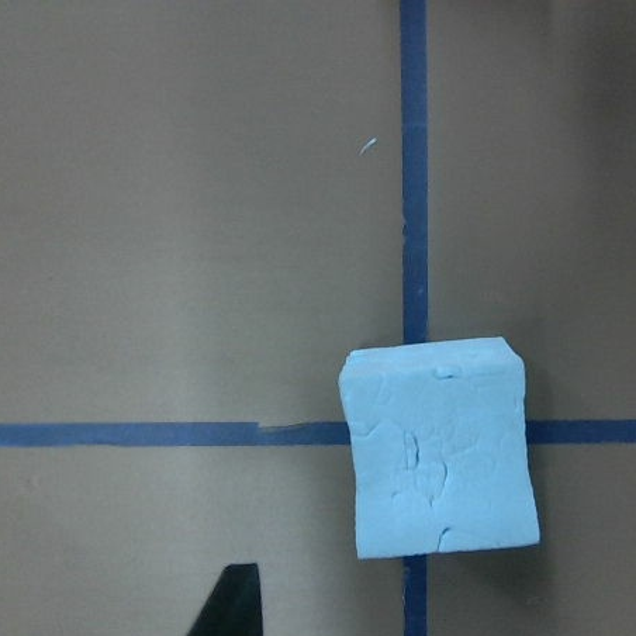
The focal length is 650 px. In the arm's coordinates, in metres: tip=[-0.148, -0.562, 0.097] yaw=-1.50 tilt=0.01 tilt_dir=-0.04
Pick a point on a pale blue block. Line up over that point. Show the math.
Pale blue block: at (434, 408)
Going straight down, the gripper lands at: (444, 504)
Gap right in the picture: about -0.004 m
Gap up in the picture: about 0.031 m
Picture right, in the arm's axes = (cos(yaw), sin(yaw)) = (cos(-1.50), sin(-1.50)) = (0.071, -0.997)
Picture up, in the arm's axes = (-sin(yaw), cos(yaw)) = (0.997, 0.071)
Move = gap right * picture right + gap up * picture up = -0.004 * (0.071, -0.997) + 0.031 * (0.997, 0.071) = (0.031, 0.006) m
New position = tip + move = (-0.148, -0.562) + (0.031, 0.006) = (-0.117, -0.556) m
Length of the move = sqrt(0.031^2 + 0.006^2) = 0.032 m
Lined up to begin with (within 0.02 m)? 0.032 >= 0.02, so no
